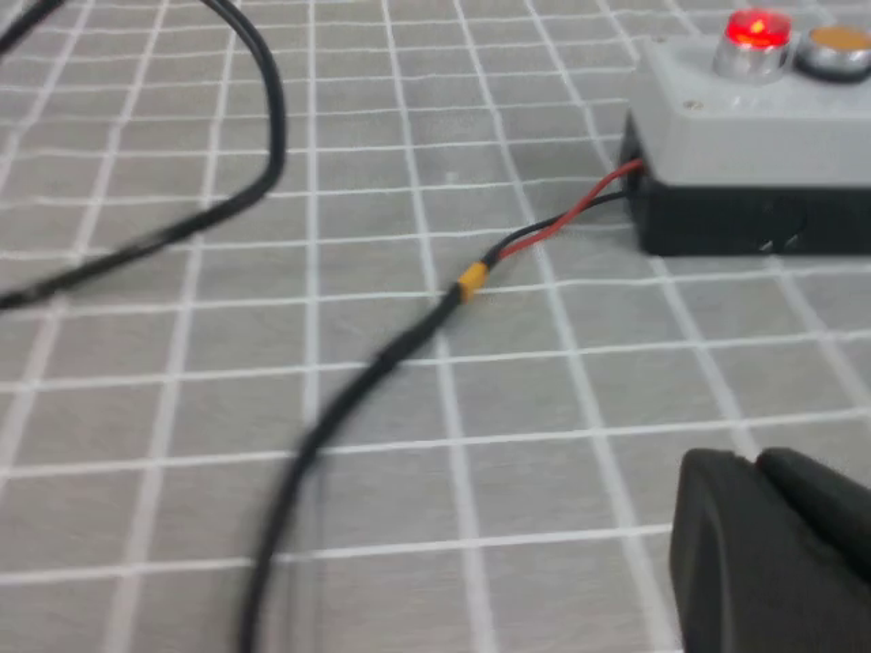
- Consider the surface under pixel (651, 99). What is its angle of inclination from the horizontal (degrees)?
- 86 degrees
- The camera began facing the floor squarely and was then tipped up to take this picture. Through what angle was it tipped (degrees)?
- 48 degrees
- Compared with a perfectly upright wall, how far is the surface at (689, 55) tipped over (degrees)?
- 83 degrees
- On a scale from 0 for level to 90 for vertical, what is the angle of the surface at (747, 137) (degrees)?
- 89 degrees
